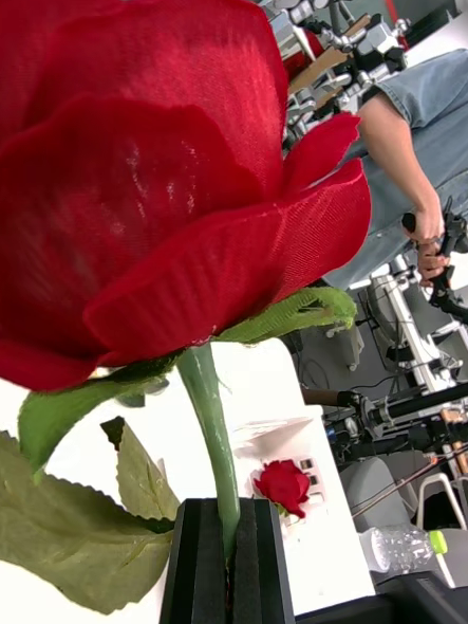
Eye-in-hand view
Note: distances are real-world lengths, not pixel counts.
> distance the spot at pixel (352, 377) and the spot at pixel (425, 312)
107.0 centimetres
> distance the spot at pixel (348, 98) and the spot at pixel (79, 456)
370.1 centimetres
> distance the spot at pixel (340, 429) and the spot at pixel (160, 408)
57.9 centimetres
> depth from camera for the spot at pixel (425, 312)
265.1 centimetres
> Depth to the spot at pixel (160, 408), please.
55.6 centimetres
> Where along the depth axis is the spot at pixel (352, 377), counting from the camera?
354.3 centimetres
